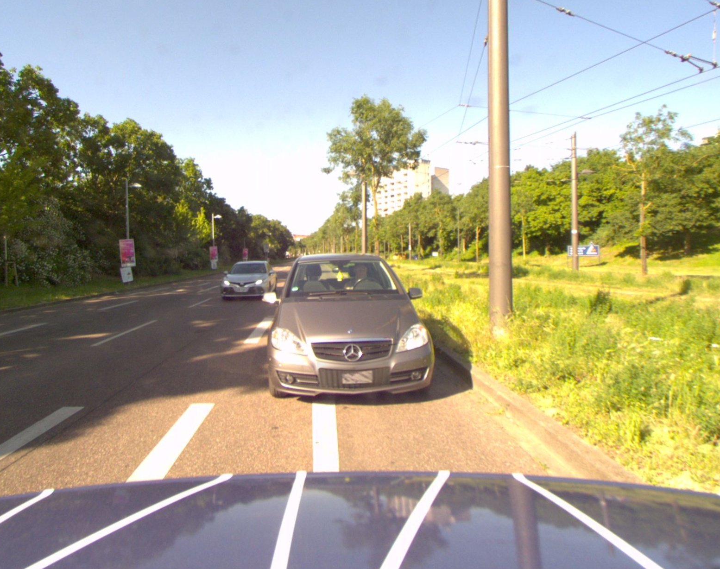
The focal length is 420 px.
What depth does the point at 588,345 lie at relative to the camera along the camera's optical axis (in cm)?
516

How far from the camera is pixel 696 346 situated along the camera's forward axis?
5701 mm

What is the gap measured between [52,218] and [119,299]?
8696 mm

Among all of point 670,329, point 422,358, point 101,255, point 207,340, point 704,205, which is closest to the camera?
point 422,358

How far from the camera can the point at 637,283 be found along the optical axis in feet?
60.2

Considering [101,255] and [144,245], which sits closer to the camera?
[101,255]

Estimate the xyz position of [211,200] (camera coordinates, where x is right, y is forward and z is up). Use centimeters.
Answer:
(-2044, 5448, 1144)

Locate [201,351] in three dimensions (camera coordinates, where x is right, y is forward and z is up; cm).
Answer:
(-295, 746, -123)

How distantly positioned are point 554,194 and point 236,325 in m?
49.2

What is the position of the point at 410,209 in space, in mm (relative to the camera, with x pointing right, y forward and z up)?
(6395, 59152, 10427)

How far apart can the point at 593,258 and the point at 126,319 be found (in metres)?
46.0

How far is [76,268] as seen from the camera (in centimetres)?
2023

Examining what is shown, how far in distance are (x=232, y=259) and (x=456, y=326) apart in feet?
225

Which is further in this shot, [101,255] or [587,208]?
[587,208]

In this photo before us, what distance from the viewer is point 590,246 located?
137 ft

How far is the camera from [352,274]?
580 cm

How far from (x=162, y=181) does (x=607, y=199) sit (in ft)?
159

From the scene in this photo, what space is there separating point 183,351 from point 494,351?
208 inches

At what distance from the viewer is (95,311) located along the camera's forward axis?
13614 mm

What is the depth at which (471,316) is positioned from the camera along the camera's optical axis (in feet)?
26.8

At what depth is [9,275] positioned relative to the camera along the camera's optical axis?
667 inches

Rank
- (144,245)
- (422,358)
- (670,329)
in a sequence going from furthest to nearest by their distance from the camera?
(144,245) → (670,329) → (422,358)

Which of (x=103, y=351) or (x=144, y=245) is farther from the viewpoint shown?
(x=144, y=245)
